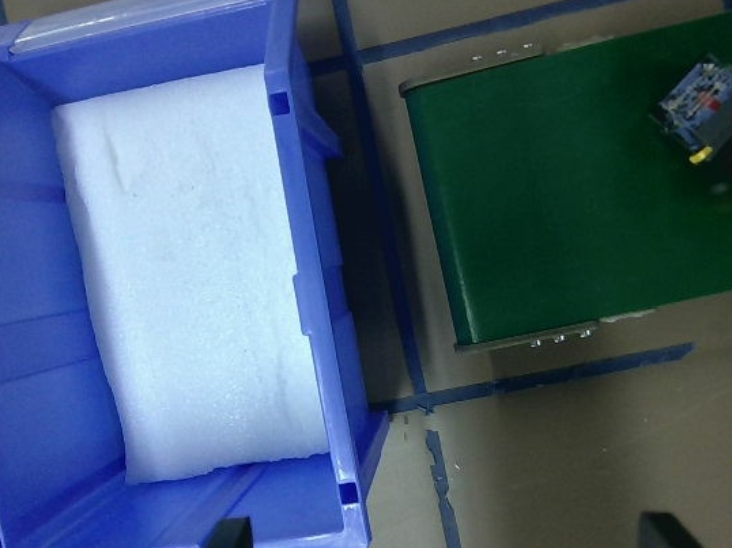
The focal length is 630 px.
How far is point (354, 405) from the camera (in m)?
0.377
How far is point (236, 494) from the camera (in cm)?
38.2
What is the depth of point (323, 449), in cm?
41.8
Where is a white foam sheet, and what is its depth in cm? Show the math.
Location: (172, 165)
Edge pixels: (156, 86), (224, 465)
Size in pixels = √((224 − 156)² + (465 − 86)²) = 385 px
True size ≈ 25.3 cm
Distance = focal length × true size / size in pixels = 630 × 25.3 / 385 = 41.4 cm
